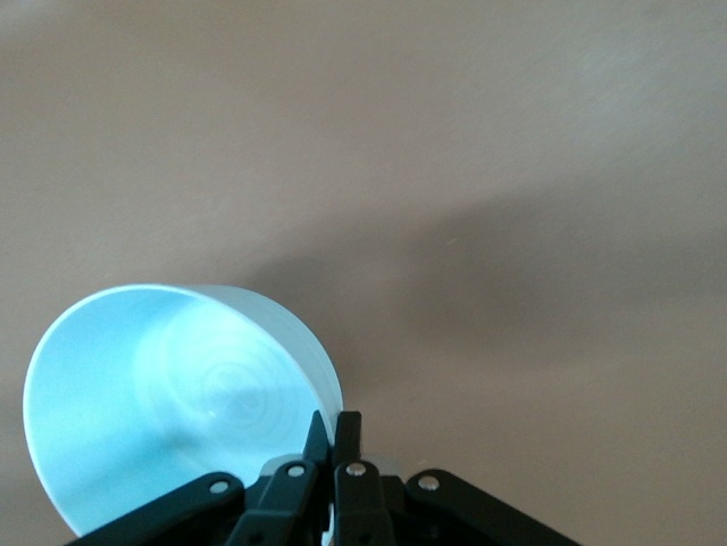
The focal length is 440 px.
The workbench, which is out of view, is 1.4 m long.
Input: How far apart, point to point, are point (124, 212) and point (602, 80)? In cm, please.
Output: They're about 36.1 centimetres apart.
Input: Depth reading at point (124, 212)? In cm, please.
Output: Maybe 35.9 centimetres.
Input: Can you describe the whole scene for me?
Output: A pale, bluish round container lies at the lower left with its open end facing the camera, and black gripper fingers with silver screws reach in from the bottom edge. The rest of the view is a plain beige-grey surface with soft, dark shadows stretching to the right.
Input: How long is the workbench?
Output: The workbench is 1.4 m long.
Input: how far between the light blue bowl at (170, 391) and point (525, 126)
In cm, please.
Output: ~25.2 centimetres
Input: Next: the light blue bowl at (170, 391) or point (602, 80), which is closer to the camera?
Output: The light blue bowl at (170, 391), it seems.
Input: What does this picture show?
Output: A black gripper is at the rim of a pale blue-white, cup-like container in front of a plain beige-grey surface.
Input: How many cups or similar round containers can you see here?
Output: There is one.
